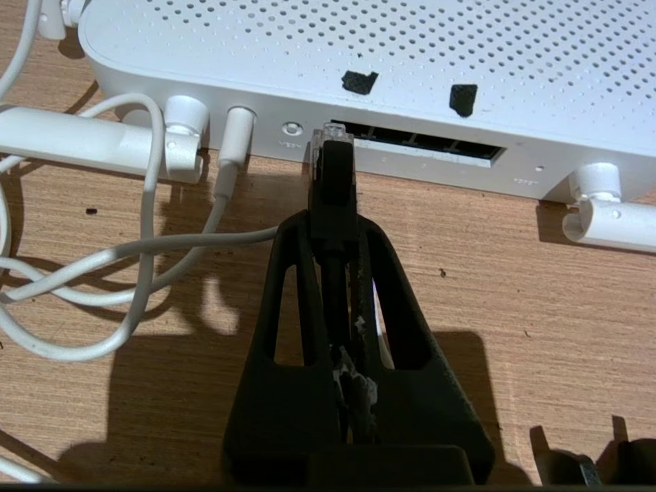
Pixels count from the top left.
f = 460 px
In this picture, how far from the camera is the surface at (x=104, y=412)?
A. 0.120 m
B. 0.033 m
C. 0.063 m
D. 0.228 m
A
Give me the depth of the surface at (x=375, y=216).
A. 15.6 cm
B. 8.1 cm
A
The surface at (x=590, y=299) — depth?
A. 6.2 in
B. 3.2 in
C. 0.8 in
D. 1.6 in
A
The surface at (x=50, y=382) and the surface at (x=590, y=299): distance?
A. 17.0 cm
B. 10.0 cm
A
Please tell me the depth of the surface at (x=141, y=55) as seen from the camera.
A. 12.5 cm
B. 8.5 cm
A
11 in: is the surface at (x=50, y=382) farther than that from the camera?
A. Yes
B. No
B
